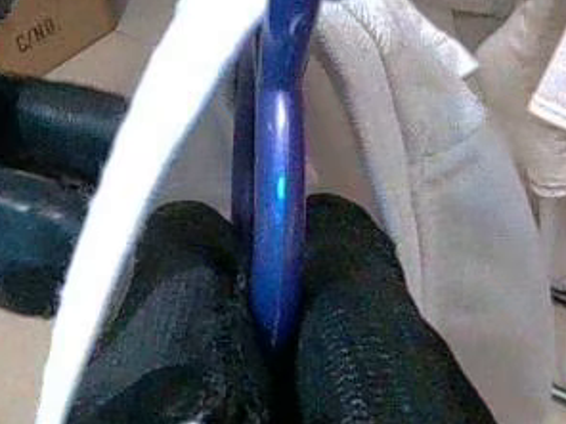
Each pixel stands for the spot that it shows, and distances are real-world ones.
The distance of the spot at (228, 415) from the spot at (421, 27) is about 7.4 cm.
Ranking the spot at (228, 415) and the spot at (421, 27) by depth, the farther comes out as the spot at (421, 27).
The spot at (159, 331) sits 6.6 cm from the camera.
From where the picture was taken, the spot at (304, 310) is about 7.3 cm away.
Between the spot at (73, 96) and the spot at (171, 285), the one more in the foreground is the spot at (171, 285).
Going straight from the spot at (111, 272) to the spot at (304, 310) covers 1.8 cm.
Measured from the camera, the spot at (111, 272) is 7.2 cm away.
